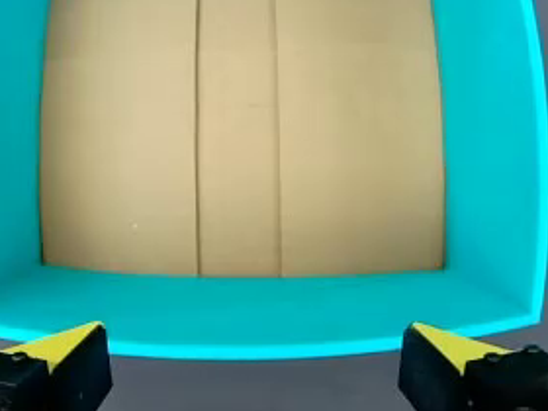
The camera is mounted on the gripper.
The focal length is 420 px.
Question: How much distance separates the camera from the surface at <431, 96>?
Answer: Approx. 33 cm

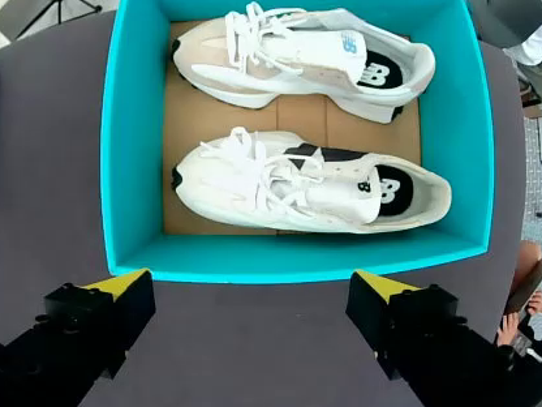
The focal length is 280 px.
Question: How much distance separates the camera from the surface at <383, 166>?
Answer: Approx. 30 cm

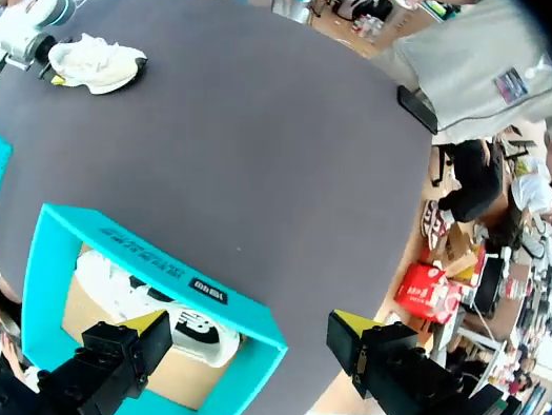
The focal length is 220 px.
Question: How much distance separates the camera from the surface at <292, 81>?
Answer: Approx. 41 cm

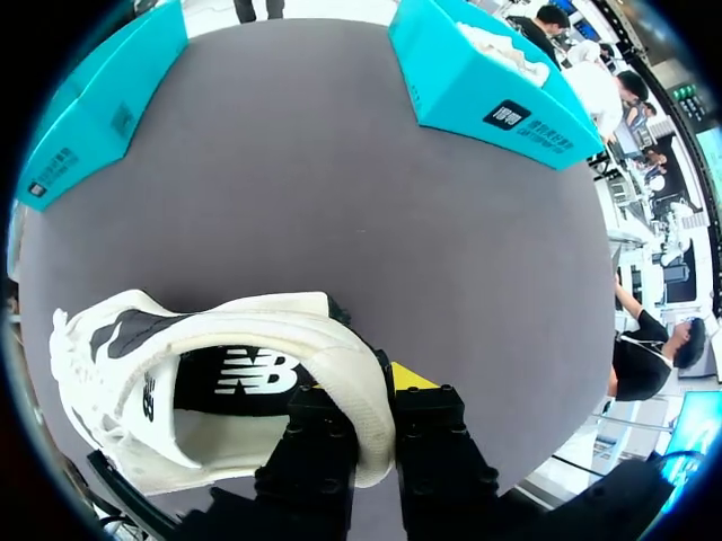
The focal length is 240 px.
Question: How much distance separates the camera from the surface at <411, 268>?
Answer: Approx. 24 cm

